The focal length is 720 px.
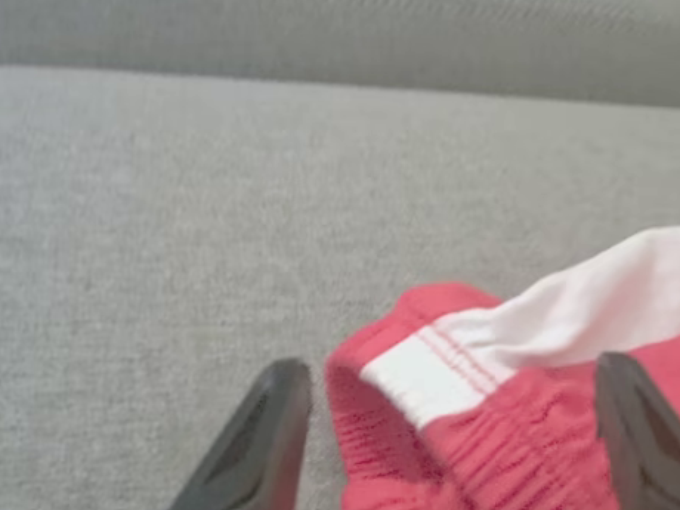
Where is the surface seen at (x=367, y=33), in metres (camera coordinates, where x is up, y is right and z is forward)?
(0.123, 0.016, 0.415)

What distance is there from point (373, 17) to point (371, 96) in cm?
14.0

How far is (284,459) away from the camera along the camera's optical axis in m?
0.088

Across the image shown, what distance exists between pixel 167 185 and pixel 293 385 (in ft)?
0.459

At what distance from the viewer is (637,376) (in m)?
0.091

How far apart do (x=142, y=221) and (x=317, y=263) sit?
50 millimetres

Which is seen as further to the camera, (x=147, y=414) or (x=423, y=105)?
(x=423, y=105)

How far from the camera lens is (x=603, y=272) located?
0.152m

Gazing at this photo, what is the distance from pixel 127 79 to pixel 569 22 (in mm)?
280

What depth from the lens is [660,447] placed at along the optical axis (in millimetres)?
81

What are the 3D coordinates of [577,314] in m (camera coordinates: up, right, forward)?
(-0.012, 0.048, 0.142)

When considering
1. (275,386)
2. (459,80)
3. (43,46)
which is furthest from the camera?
(459,80)

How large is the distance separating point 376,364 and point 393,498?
2.6 cm

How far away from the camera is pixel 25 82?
263 mm

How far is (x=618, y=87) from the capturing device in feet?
1.495

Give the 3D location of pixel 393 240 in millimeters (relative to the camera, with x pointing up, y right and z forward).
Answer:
(4, 16, 216)

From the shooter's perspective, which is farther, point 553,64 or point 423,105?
point 553,64

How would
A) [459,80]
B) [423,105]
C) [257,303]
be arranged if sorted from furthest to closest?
1. [459,80]
2. [423,105]
3. [257,303]

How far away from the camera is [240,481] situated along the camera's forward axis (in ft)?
0.269

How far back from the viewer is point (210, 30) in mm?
399

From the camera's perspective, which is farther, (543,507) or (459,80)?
(459,80)

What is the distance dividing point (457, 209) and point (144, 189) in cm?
9.4

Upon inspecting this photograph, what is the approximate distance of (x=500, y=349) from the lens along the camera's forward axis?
134mm
